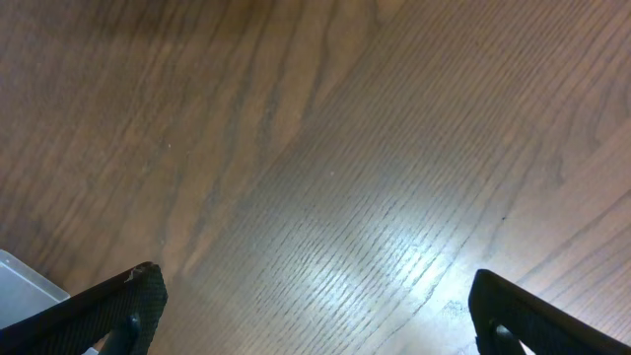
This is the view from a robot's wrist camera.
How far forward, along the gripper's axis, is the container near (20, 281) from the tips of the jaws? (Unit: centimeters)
approx. 10.0 cm

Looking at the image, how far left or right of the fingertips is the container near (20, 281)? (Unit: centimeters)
left 20.7 cm

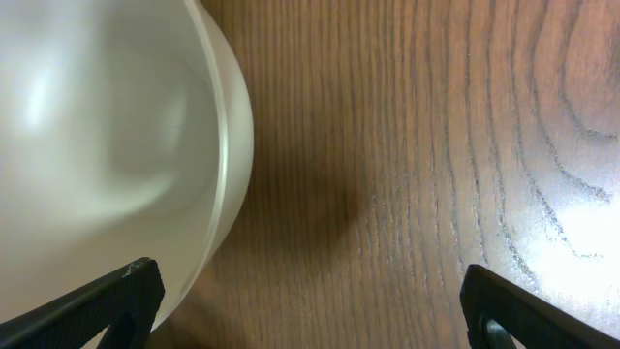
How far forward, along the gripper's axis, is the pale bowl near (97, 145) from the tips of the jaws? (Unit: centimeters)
approx. 9.5 cm

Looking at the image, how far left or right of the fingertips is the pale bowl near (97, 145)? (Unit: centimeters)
left 12.0 cm

